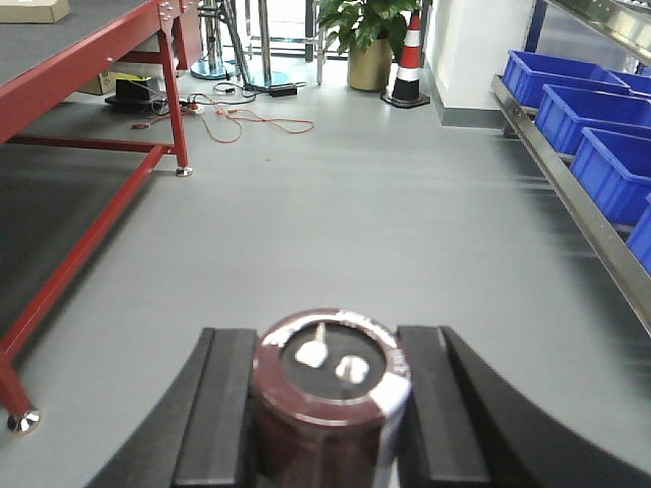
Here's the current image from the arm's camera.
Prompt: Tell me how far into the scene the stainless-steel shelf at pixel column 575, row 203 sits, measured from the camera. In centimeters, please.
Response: Estimated at 162.7 cm.

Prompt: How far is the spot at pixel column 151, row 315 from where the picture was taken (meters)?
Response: Estimated at 1.584 m.

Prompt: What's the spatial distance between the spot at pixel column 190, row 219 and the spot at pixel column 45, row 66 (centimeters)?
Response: Roughly 88.3 cm.

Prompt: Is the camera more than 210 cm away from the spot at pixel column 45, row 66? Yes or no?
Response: No

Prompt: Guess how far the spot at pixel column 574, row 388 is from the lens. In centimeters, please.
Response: The camera is 142.7 cm from the spot at pixel column 574, row 388.

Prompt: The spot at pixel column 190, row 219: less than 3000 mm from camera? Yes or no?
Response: Yes

